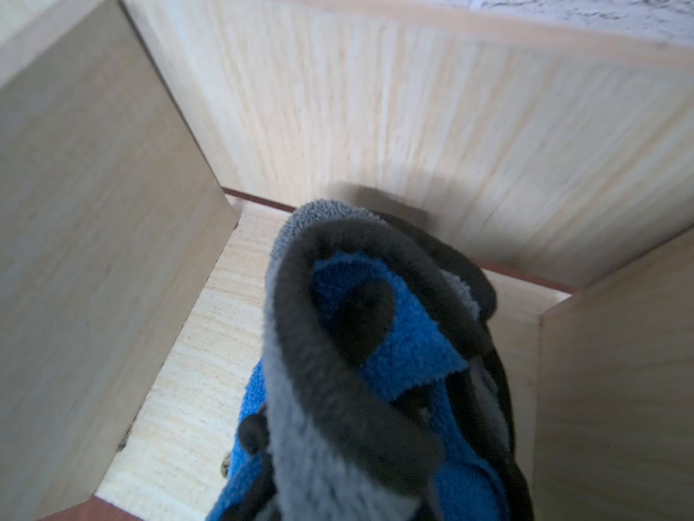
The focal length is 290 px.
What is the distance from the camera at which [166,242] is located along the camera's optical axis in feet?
0.438

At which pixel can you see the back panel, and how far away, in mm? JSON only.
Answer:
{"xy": [444, 136], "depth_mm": 88}

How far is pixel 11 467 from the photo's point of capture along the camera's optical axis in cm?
9.6

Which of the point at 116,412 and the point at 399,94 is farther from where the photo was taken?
the point at 116,412

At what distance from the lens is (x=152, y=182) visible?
0.119 meters

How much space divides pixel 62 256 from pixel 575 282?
190 mm

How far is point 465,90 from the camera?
0.075m

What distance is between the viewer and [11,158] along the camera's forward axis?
7.7 cm

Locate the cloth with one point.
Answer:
(354,360)

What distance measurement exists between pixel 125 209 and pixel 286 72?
0.077 metres

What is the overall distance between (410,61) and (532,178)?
50 millimetres

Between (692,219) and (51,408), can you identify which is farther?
(51,408)

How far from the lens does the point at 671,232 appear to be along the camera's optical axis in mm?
87

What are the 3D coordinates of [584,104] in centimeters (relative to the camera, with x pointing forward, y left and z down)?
(6.8, -5.7, -3.5)

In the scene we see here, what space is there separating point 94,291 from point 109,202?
30 millimetres

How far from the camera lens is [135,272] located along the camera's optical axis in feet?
0.400

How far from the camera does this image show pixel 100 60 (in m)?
0.090

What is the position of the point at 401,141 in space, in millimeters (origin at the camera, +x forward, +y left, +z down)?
(95, -18, -36)

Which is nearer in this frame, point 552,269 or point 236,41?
point 236,41
